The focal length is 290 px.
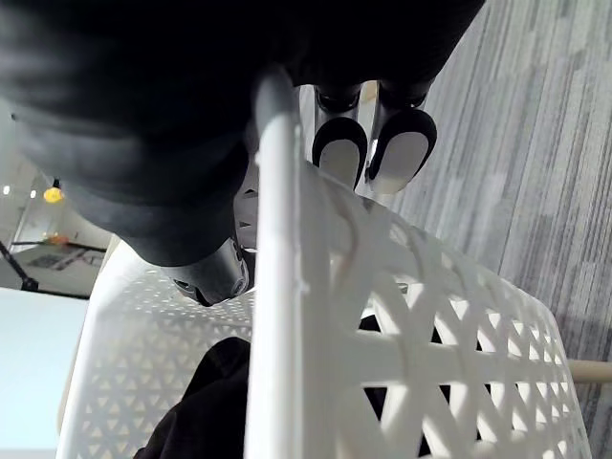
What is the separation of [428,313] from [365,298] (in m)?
0.028

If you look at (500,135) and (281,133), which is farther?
(500,135)

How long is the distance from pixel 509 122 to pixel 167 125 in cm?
92.8

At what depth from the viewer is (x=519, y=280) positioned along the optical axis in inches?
25.06

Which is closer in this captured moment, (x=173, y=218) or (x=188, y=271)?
(x=173, y=218)

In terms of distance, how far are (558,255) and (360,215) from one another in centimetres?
72.5

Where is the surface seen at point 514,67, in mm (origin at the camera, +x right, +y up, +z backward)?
(569, 452, -749)

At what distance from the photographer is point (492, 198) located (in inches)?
28.62

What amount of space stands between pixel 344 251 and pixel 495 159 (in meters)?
0.861

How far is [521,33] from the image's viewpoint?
74.8 centimetres

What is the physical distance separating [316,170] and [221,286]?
55 mm

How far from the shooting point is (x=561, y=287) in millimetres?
571

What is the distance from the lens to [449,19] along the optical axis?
64 millimetres

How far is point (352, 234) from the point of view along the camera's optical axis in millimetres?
73

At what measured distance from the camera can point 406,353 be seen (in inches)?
2.77

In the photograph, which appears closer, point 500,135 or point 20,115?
point 20,115

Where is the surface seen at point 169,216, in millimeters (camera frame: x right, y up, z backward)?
(-26, 5, -60)

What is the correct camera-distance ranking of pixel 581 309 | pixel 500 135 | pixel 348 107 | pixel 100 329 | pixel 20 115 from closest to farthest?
pixel 20 115 < pixel 348 107 < pixel 100 329 < pixel 581 309 < pixel 500 135

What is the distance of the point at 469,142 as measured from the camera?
81.3 cm

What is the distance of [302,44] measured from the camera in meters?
0.059

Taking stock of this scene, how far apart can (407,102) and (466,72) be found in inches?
39.94

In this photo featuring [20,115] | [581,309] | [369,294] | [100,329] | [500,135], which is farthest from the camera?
[500,135]

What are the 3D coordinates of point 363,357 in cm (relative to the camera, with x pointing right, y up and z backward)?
(1.4, -2.5, -6.1)
